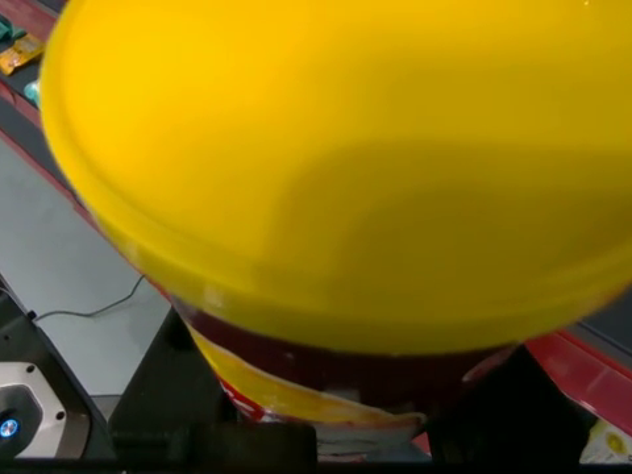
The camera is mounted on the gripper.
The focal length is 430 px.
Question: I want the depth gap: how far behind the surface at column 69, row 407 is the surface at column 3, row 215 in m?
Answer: The front-to-back separation from the surface at column 69, row 407 back to the surface at column 3, row 215 is 1.05 metres.

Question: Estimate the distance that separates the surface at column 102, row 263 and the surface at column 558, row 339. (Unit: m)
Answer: The vector from the surface at column 102, row 263 to the surface at column 558, row 339 has a length of 1.35 metres.

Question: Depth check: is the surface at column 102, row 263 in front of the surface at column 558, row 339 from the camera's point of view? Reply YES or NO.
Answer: NO.

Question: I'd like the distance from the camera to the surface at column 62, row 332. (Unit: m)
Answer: The surface at column 62, row 332 sits 1.24 metres from the camera.

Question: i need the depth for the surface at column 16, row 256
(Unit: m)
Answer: Seen from the camera, the surface at column 16, row 256 lies at a depth of 1.36 metres.

